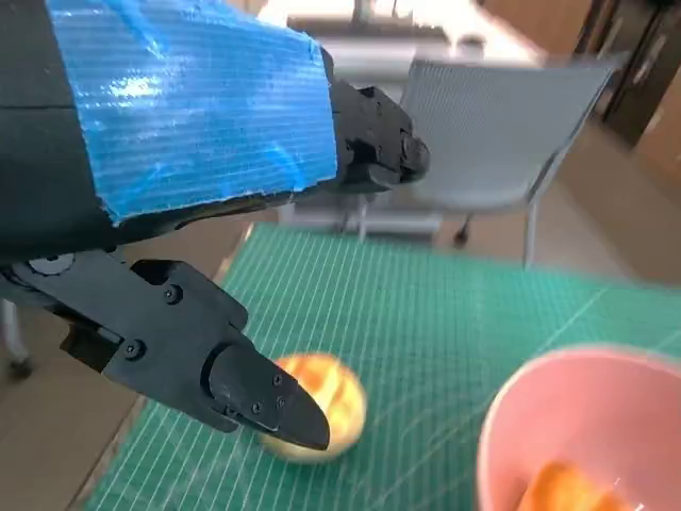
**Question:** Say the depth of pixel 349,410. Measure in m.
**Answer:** Approx. 0.28 m

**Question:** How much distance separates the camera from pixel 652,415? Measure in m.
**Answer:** Approx. 0.26 m

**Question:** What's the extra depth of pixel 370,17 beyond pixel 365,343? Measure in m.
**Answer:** Approx. 0.61 m

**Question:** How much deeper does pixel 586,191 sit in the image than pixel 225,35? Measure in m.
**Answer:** Approx. 1.83 m

